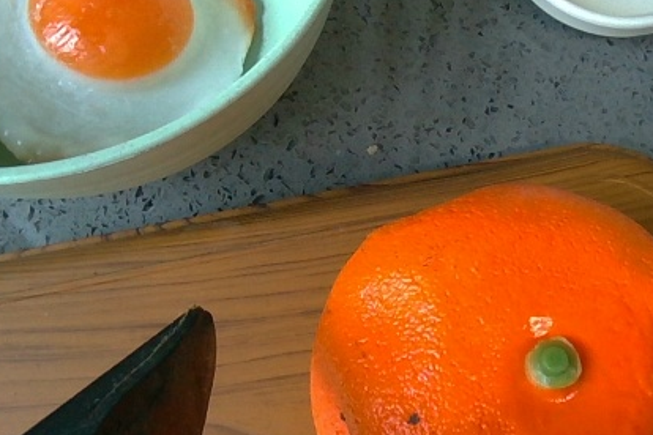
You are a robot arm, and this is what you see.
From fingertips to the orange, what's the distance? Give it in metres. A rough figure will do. 0.02 meters
